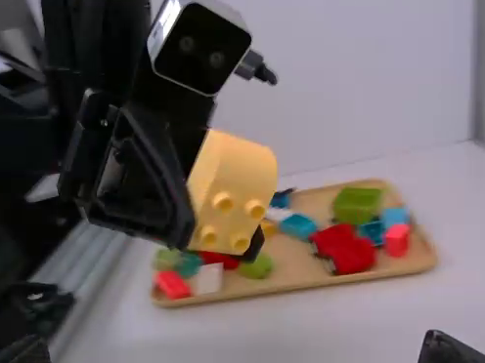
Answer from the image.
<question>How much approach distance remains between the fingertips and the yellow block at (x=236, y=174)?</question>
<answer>Roughly 3.0 in.</answer>
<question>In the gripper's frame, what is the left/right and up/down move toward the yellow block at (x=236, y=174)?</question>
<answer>Needs 0.0 in to the right and 0.8 in up to point at the yellow block at (x=236, y=174).</answer>
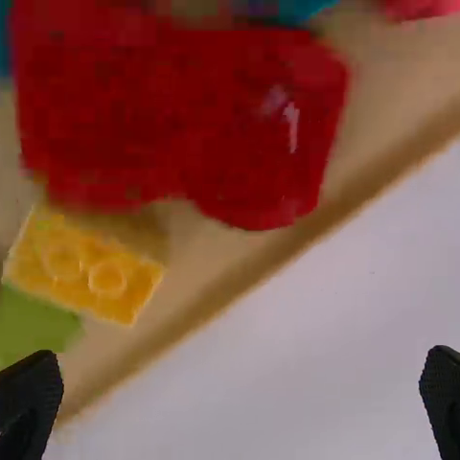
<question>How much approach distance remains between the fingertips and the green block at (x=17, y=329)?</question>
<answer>Roughly 1.5 in.</answer>
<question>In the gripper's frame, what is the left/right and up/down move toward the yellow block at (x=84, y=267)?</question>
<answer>Needs 2.2 in to the left and 0.1 in up to point at the yellow block at (x=84, y=267).</answer>
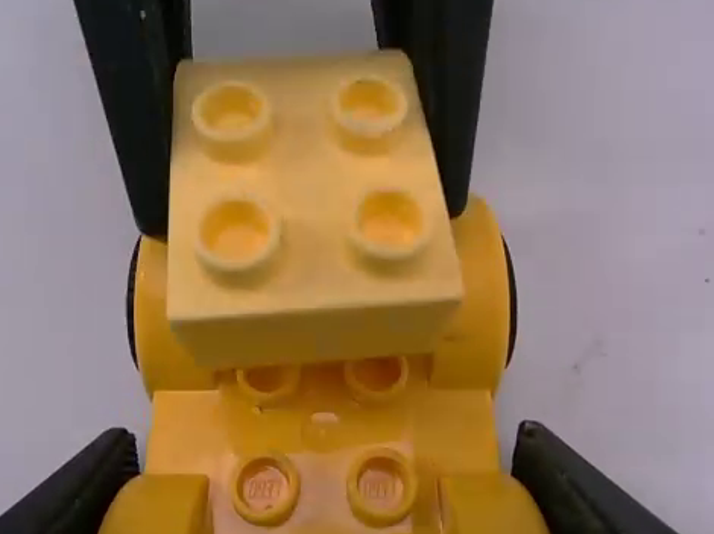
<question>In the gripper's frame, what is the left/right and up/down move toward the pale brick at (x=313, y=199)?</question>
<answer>Needs 0.0 in to the left and 1.8 in up to point at the pale brick at (x=313, y=199).</answer>
